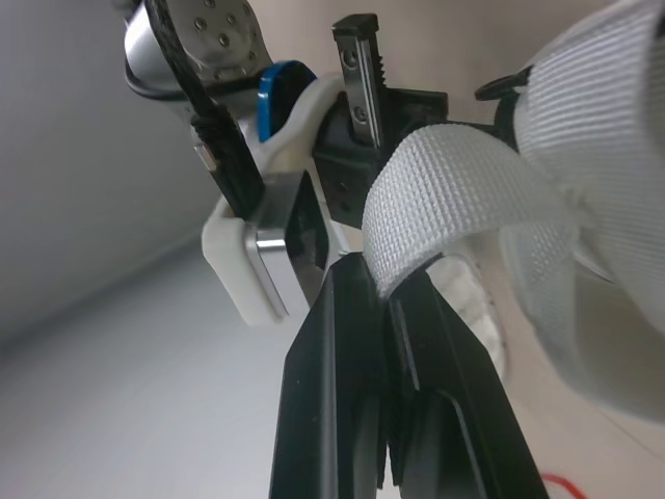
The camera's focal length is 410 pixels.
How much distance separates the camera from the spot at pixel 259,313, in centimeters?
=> 13.7 centimeters or so.
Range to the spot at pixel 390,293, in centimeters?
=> 6.8 centimeters.
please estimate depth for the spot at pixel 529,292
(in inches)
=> Roughly 3.3 inches from the viewpoint.
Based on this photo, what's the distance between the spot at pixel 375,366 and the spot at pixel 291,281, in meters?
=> It's about 0.071 meters.
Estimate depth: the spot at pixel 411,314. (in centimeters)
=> Its depth is about 6.4 centimeters.
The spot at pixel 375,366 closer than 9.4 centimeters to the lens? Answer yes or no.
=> yes
